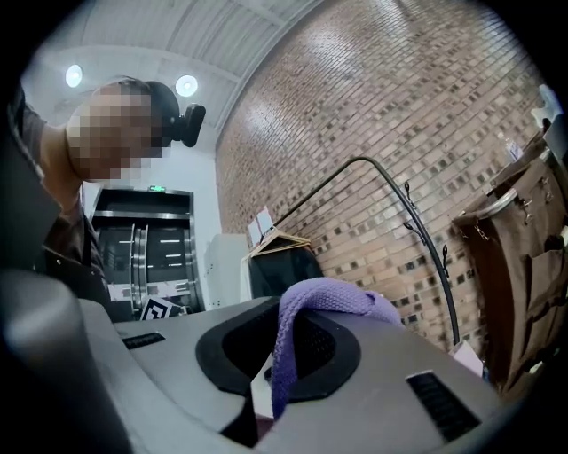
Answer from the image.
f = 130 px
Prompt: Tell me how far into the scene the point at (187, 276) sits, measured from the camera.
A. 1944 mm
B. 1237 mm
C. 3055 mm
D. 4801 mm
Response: A

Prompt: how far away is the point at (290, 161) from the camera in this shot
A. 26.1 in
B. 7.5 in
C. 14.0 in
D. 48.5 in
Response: D

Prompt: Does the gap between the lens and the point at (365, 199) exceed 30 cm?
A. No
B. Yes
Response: B

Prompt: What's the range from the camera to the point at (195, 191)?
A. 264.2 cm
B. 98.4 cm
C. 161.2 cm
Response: A

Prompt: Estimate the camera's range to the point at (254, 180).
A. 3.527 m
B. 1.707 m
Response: B

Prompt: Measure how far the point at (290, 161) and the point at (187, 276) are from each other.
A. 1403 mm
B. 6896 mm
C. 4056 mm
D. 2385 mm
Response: D

